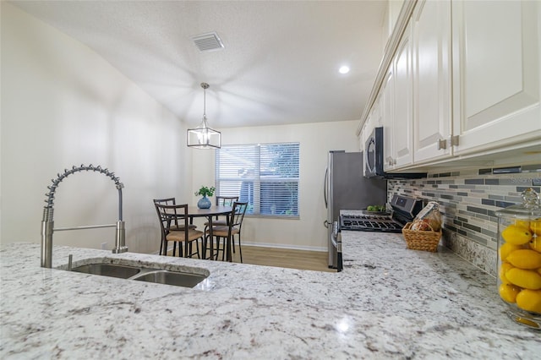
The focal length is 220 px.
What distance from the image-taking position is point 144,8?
84.4 inches

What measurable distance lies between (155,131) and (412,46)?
375cm

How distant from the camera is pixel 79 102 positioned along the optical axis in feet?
8.57

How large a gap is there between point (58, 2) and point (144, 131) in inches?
67.3

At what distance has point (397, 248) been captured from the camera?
1.33m

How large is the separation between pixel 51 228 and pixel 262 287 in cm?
92

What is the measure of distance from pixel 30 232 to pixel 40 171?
23.5 inches

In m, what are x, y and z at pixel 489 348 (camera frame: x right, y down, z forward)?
(0.42, 0.32, 0.43)

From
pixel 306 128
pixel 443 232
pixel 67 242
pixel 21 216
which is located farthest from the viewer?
pixel 306 128

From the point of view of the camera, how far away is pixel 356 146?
13.3 feet

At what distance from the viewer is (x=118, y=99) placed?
10.2 feet

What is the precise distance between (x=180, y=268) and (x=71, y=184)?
7.87 feet

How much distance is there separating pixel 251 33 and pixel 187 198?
3.40 meters

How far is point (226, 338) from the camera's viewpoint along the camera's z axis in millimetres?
465

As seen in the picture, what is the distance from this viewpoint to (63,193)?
2449 millimetres

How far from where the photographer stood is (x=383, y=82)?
1.95 m

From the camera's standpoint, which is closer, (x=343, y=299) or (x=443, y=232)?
(x=343, y=299)

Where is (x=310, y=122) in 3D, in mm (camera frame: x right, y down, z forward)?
(749, -1064, 4191)

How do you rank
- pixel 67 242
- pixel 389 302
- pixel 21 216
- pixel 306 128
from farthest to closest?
1. pixel 306 128
2. pixel 67 242
3. pixel 21 216
4. pixel 389 302

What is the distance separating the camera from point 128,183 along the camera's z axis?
329 cm

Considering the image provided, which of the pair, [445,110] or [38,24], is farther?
[38,24]

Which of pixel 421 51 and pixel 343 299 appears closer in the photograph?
pixel 343 299

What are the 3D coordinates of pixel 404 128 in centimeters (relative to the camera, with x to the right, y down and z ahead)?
(82, -32, 138)
